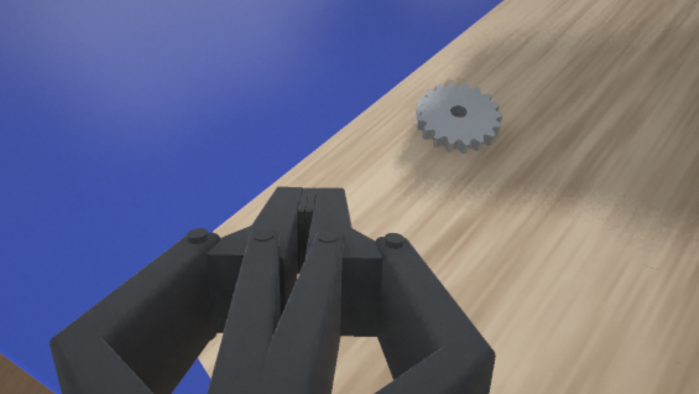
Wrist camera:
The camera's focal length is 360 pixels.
**Question:** In the left-right direction, how far is the surface at <574, 27> from the fingers? A rough figure will do.
**Answer:** 168 mm right

**Question:** How far would my fingertips travel in a straight line to get to the gear? A rough figure will do.
**Answer:** Around 106 mm

**Question:** Relative to where the hand is now, is the surface at <609, 1> left or right?
**Answer:** Right

